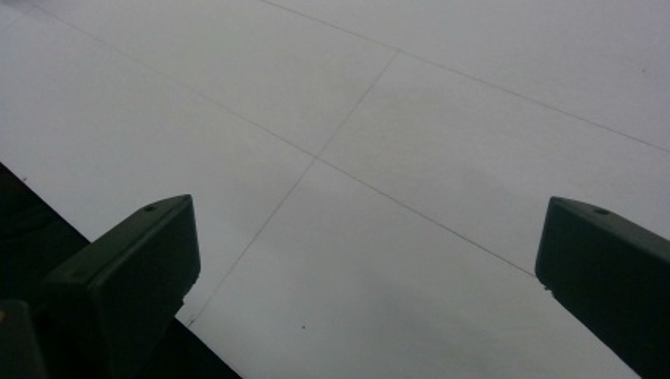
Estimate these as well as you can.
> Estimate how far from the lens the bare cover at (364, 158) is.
7.6 in
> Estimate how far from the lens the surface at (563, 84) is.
7.7 in
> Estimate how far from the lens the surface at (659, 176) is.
6.6 in
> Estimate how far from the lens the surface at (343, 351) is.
6.1 in
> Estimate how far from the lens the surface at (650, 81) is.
7.5 in
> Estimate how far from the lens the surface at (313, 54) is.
9.1 in
